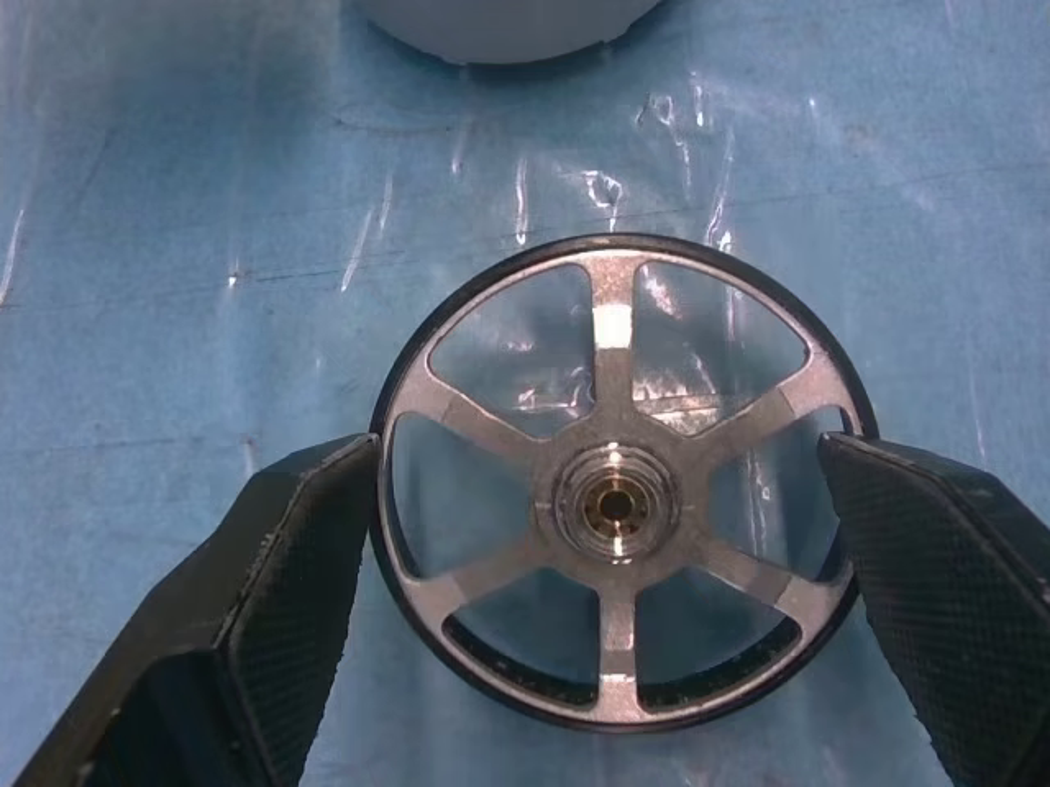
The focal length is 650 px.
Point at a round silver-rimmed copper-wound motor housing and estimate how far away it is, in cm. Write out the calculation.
Position in the image: (617, 479)
Opposite edges: (585, 726), (649, 237)
Apparent size = √((649 − 585)² + (726 − 237)²) = 493 px
True size ≈ 7.5 cm
Distance from the camera = focal length × true size ÷ apparent size = 650 × 7.5 ÷ 493 = 9.9 cm
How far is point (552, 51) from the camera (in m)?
0.13
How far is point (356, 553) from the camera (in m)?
0.09
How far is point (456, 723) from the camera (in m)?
0.12
